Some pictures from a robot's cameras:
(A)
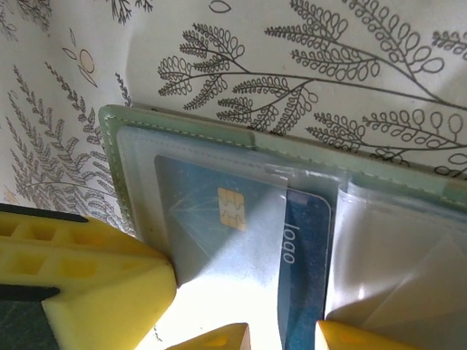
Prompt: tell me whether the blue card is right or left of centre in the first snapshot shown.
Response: Right.

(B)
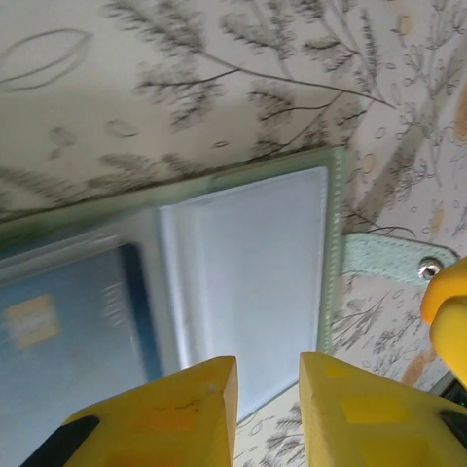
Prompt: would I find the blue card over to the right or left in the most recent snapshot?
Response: Left.

